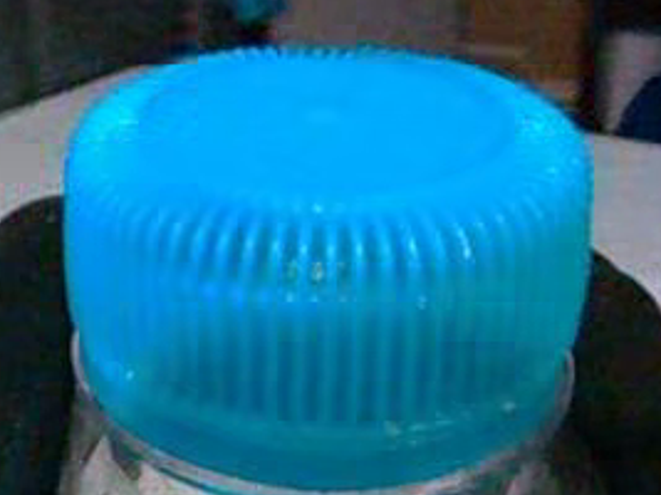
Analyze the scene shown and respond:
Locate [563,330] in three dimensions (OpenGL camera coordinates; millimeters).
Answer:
(14, -5, -67)

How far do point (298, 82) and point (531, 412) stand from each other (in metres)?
0.028

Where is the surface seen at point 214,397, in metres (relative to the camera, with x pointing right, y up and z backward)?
(-0.007, -0.009, -0.061)

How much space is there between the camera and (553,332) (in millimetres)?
66

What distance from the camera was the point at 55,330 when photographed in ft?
0.224

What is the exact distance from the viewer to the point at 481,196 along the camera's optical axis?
6.2 centimetres

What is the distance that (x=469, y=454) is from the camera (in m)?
0.064

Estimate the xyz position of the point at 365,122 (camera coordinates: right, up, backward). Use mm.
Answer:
(2, 9, -69)

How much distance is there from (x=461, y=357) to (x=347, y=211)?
0.011m

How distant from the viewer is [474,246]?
0.060m

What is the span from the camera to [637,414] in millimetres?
69

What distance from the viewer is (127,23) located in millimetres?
877

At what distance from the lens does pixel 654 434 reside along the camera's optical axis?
68mm

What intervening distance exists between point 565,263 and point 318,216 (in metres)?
0.017

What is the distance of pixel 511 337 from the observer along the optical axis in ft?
0.206
